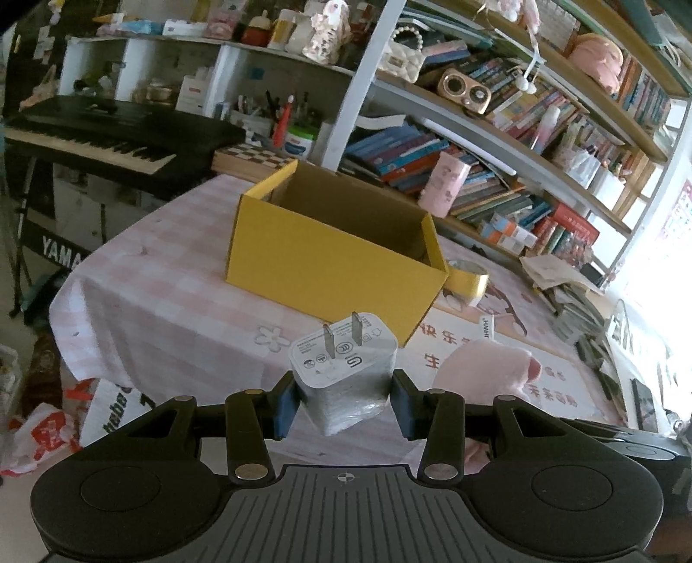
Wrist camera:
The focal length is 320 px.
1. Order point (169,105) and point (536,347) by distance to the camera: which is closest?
Point (536,347)
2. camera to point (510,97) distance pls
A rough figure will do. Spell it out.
Sixty-six centimetres
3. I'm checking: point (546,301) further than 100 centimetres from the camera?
Nope
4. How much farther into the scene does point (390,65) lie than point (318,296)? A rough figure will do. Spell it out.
Twenty-five centimetres
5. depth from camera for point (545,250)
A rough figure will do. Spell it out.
Ninety-four centimetres
